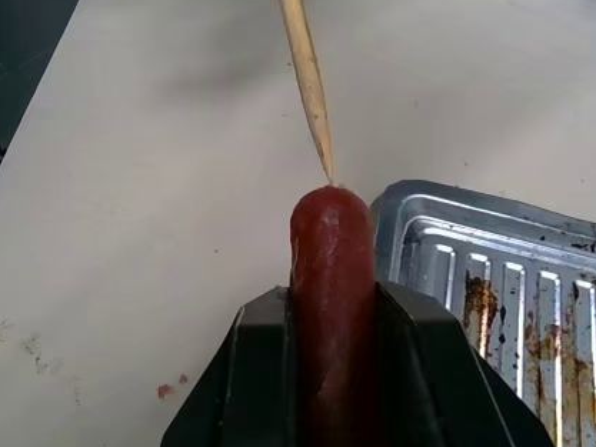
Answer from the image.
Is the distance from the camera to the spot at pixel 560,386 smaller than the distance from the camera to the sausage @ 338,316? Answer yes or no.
No.
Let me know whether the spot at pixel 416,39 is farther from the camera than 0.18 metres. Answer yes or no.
Yes.
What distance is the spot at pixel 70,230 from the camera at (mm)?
184 millimetres.
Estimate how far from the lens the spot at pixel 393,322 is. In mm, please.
80 millimetres.
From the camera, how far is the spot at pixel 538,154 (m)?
0.225 metres.
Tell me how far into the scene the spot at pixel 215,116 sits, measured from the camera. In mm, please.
218 millimetres.
